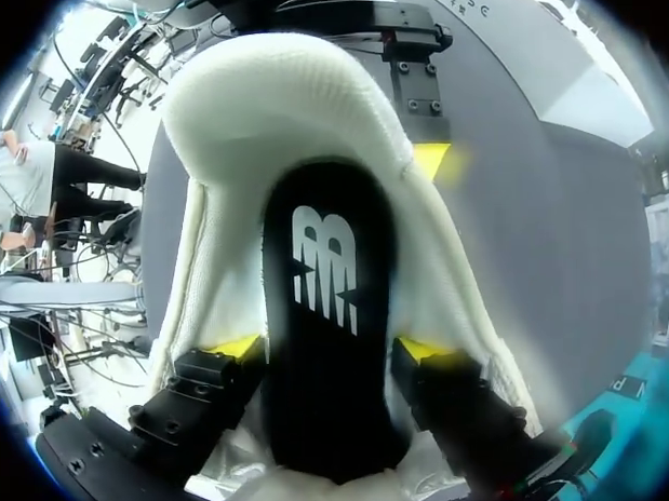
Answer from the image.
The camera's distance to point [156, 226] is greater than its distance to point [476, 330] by 10 cm.
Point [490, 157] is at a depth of 12 cm.
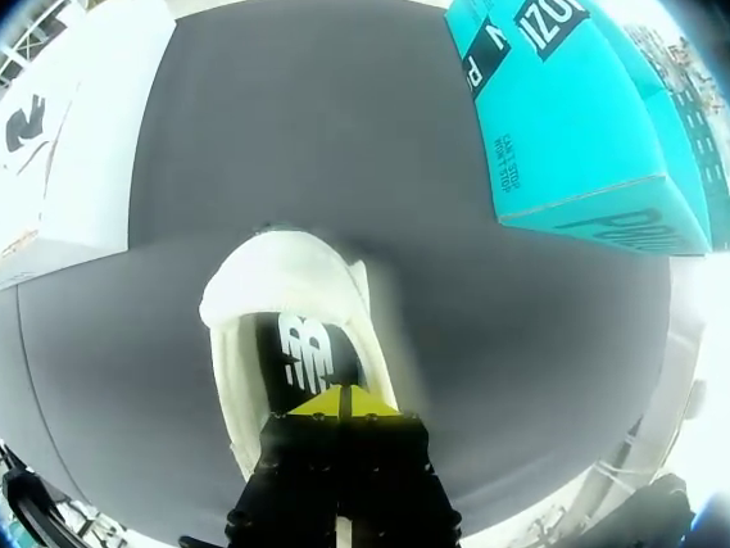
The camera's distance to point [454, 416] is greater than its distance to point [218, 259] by 3 cm.
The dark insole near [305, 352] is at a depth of 14 cm.
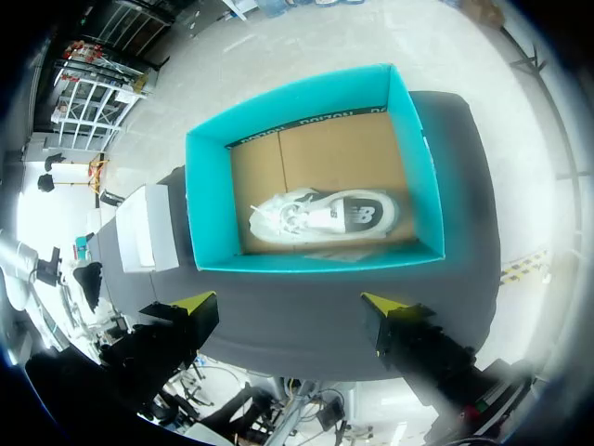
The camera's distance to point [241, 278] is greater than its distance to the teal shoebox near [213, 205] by 9 cm.
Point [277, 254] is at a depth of 43 cm.
